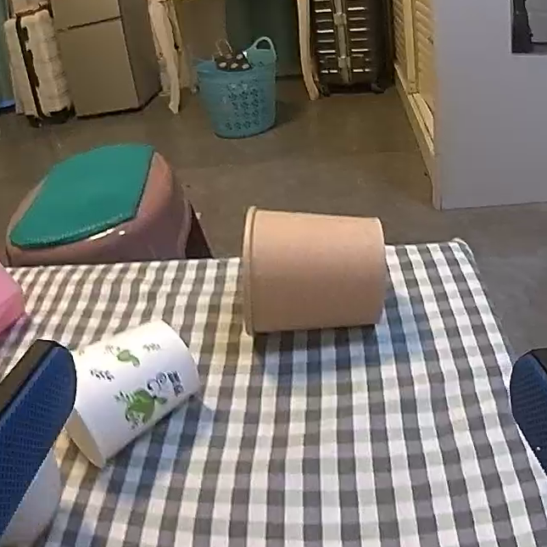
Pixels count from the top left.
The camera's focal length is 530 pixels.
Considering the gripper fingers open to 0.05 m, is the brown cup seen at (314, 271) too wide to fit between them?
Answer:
yes
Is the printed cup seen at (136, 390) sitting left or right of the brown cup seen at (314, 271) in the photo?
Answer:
left
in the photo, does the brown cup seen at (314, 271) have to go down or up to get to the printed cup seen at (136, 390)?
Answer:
down
